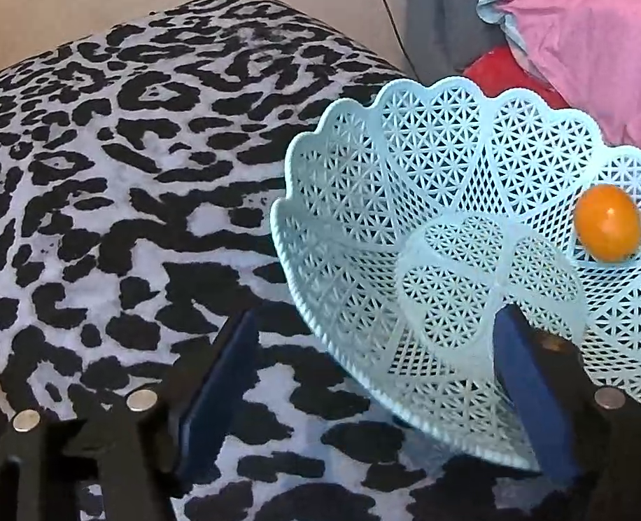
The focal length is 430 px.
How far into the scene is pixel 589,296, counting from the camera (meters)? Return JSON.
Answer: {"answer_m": 0.194}
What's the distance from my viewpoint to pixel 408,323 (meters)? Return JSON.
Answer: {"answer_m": 0.193}
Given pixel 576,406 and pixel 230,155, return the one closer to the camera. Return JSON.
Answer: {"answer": "pixel 576,406"}
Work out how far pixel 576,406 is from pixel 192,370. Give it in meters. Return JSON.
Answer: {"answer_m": 0.077}
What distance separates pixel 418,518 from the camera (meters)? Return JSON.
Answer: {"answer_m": 0.141}
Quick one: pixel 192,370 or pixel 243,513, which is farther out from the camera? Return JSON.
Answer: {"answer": "pixel 243,513"}
